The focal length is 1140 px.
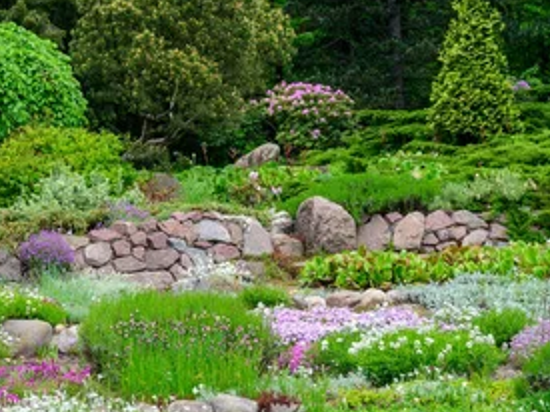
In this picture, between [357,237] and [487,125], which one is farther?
[487,125]

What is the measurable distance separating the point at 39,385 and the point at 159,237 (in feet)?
16.8

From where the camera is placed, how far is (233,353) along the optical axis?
6.98 m

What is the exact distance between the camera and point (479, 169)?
13.6 meters

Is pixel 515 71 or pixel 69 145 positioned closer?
pixel 69 145

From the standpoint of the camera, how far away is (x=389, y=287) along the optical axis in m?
10.3

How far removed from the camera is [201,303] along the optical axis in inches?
307

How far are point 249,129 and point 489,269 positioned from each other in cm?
1149

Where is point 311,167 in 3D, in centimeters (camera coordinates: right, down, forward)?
(49, -54, 1571)

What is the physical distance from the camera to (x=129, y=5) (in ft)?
56.8

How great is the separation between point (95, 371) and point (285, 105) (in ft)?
41.1

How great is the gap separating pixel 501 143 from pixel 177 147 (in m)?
7.17

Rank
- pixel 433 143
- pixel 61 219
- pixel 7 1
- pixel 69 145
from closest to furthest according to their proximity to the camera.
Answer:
pixel 61 219, pixel 69 145, pixel 433 143, pixel 7 1

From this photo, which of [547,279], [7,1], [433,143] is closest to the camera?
[547,279]

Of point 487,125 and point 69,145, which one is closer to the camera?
point 69,145

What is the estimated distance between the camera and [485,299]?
9146 millimetres

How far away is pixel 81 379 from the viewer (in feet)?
22.6

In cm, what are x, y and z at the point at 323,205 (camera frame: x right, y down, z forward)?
(52, -1, 1262)

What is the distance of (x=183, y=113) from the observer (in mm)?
17958

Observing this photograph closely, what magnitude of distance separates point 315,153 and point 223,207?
14.7 ft

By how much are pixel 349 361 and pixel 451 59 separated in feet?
34.4

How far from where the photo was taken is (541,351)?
6293mm

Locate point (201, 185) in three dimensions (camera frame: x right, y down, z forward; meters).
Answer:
(-0.95, -0.27, 14.60)
